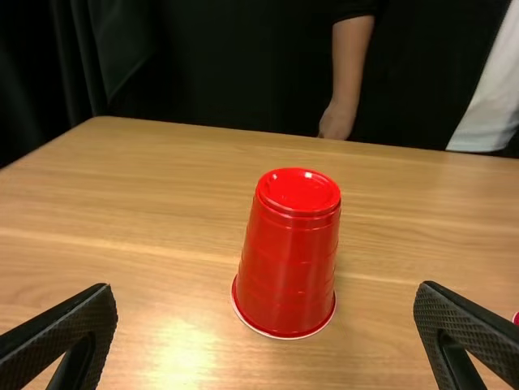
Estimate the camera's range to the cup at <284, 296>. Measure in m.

approximately 0.237 m

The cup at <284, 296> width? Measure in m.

approximately 0.070 m

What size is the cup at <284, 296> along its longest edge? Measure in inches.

approximately 5.3 in

